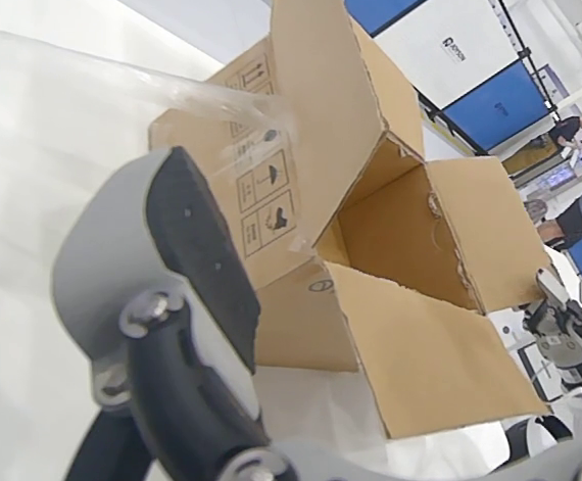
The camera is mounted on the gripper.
Report the depth value at the open cardboard box @ (428,339). No need to be exact. Answer in a sentence. It's 0.37 m away.
Range to the spot at pixel (448,125)? No need to be exact. Answer in a sentence. It's roughly 4.58 m from the lens.
nearer the camera? the spot at pixel (267,339) or the spot at pixel (267,462)
Tell me briefly. Should be the spot at pixel (267,462).
How much is the distance from the spot at pixel (265,170) to the spot at pixel (175,300)? No need to be exact. Tell me briefly. 0.28 m or so.
